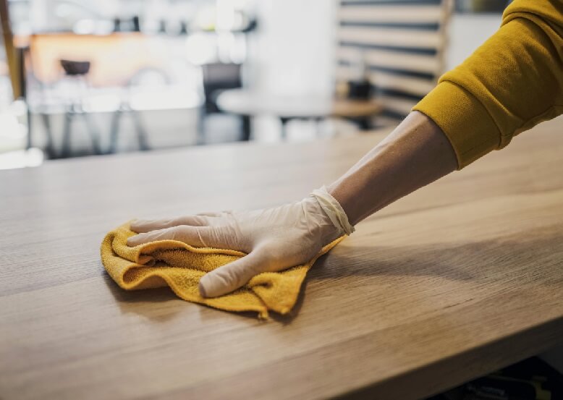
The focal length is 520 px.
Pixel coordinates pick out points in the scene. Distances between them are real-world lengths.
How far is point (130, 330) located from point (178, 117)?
208 inches

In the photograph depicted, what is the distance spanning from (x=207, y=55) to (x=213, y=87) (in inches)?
42.8

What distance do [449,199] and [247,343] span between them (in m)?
0.62

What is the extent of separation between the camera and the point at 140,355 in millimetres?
549

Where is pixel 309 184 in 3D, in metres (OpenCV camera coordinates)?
(0.06, -0.03, 1.11)

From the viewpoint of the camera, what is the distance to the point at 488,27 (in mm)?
3021

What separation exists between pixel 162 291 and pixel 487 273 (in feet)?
1.50

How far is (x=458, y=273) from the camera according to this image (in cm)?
75

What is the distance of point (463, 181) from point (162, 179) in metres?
0.66

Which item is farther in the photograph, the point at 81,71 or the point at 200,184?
the point at 81,71

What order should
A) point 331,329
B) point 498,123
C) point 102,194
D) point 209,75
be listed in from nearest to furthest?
point 331,329, point 498,123, point 102,194, point 209,75

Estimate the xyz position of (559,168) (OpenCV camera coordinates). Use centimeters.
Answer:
(66, -7, 124)

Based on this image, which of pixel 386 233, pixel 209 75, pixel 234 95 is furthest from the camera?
pixel 209 75

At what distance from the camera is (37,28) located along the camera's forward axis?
190 inches

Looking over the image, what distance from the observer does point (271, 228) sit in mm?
757

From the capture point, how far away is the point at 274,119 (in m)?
5.49

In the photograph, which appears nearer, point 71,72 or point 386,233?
point 386,233

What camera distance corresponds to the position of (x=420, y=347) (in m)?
0.57

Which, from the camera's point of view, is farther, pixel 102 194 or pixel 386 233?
pixel 102 194

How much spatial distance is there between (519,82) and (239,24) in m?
5.26

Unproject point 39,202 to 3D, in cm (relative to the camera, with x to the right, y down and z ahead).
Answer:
(-46, 0, 100)

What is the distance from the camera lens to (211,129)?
4359mm

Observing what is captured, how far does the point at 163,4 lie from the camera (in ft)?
17.3
